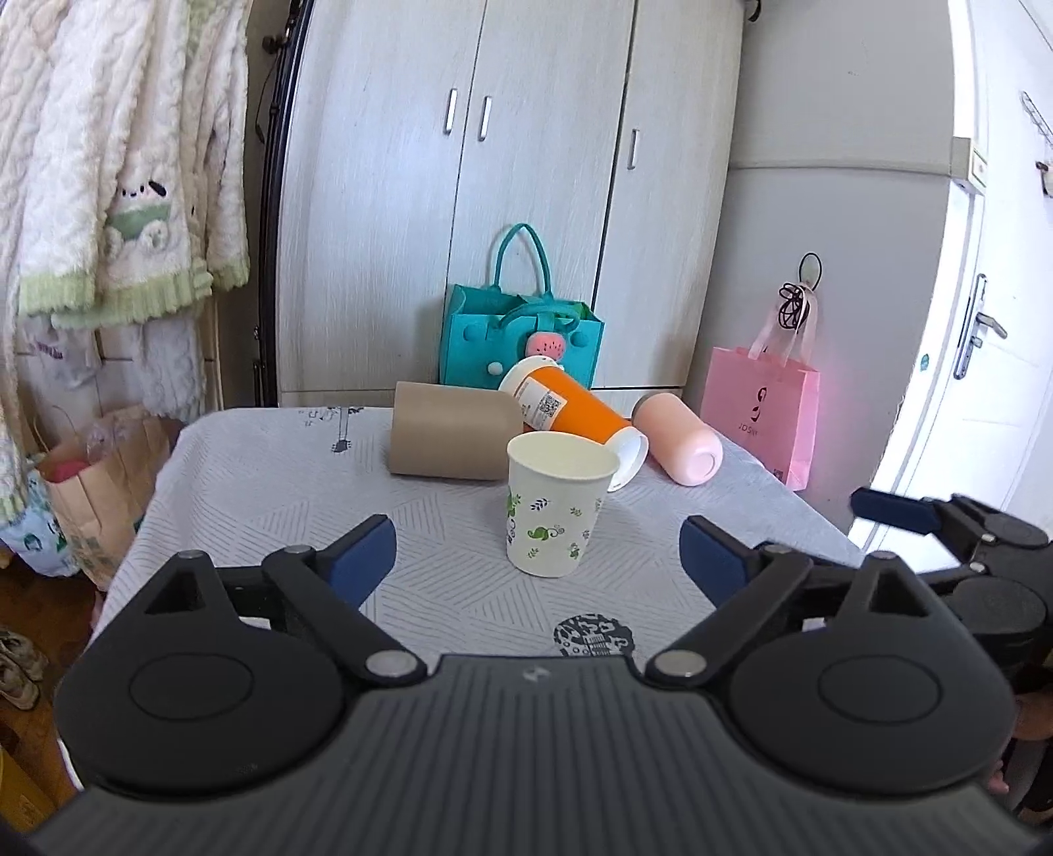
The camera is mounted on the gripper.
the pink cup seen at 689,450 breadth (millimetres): 58
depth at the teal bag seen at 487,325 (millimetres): 843
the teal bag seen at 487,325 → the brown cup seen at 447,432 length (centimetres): 50
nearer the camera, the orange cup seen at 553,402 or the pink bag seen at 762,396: orange cup
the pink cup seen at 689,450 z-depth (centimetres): 44
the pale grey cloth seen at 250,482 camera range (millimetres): 340
